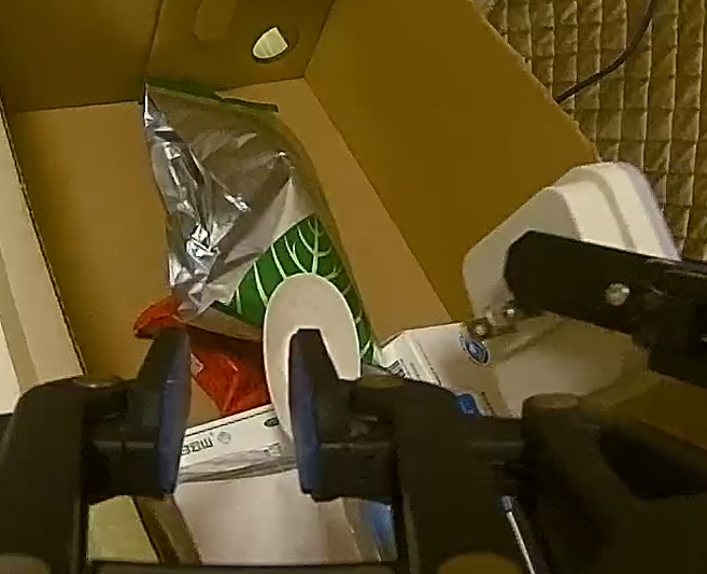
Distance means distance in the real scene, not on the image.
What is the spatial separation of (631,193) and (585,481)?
5.65 inches

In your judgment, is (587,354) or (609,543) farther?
(587,354)

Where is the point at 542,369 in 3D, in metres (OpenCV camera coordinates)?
(0.054, 0.025, 0.226)

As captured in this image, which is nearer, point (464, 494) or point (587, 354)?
point (464, 494)

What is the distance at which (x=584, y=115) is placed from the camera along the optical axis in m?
0.781

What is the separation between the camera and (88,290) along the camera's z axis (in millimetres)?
341

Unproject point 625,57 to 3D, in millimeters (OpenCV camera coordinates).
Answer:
(270, -211, 728)

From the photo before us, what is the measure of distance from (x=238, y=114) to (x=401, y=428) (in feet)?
1.032

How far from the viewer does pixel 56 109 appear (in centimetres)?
38.4

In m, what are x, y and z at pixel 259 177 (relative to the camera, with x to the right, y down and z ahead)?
(-0.039, -0.046, 0.335)

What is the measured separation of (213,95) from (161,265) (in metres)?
0.119

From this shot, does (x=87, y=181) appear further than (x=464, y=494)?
Yes

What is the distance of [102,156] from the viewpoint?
0.381 m

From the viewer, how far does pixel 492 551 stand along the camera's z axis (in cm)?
6.9

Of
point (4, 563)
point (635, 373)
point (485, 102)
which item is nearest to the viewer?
point (4, 563)

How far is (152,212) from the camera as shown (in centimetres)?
37.6

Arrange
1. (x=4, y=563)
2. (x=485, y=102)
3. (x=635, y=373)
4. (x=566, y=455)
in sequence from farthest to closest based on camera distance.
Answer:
(x=485, y=102), (x=635, y=373), (x=566, y=455), (x=4, y=563)

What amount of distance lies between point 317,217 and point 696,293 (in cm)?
20.6

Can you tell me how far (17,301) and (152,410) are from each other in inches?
6.20

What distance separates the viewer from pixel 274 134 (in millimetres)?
366

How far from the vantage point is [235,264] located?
306 millimetres

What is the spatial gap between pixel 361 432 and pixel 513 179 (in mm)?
263

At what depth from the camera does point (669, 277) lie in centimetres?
15.3
